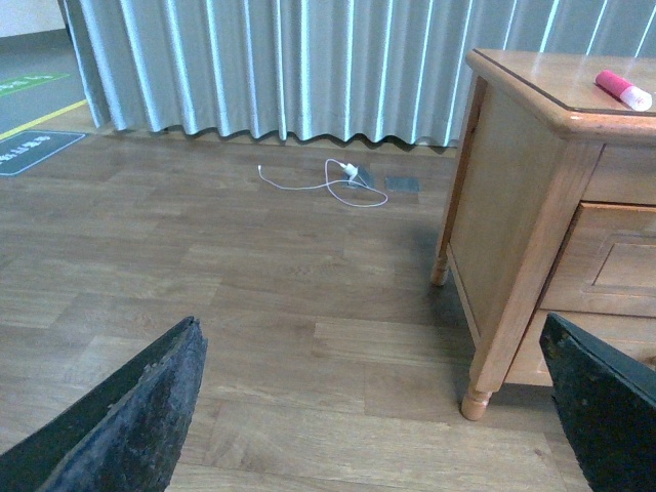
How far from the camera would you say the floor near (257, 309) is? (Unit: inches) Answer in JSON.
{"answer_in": 35.7}
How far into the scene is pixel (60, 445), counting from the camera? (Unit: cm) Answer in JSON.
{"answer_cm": 6.2}
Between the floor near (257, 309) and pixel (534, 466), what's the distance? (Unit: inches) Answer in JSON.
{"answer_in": 23.1}
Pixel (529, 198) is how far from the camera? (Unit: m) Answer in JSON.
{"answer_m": 0.473}
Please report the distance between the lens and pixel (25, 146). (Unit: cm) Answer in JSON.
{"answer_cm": 162.9}
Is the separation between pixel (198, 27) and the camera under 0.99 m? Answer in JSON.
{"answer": false}
